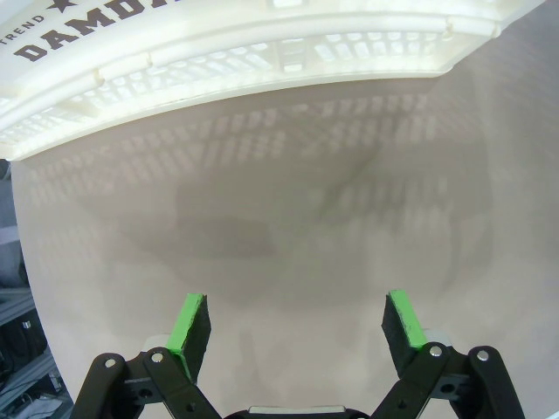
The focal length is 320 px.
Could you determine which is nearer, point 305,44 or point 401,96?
point 305,44

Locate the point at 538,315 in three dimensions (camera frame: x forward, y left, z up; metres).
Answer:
(0.204, -0.233, -0.090)

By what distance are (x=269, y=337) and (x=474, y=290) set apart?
0.528 feet

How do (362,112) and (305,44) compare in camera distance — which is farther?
(362,112)

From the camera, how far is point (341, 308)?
0.704ft

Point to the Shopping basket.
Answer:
(263,44)

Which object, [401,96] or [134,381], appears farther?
[401,96]

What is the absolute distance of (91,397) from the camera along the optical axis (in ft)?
0.22

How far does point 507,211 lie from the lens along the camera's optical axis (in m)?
0.20

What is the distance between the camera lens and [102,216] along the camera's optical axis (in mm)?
219

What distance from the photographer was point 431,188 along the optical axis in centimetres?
20.2

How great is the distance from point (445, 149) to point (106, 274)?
10.68 inches

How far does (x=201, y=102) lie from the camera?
0.670 feet

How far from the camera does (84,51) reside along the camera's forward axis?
10.2 cm

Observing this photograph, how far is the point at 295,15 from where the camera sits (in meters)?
0.10

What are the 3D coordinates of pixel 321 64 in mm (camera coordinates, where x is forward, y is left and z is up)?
(174, -26, 90)

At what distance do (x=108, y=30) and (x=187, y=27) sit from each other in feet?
0.10

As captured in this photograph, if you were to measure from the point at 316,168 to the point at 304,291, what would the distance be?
8.5cm
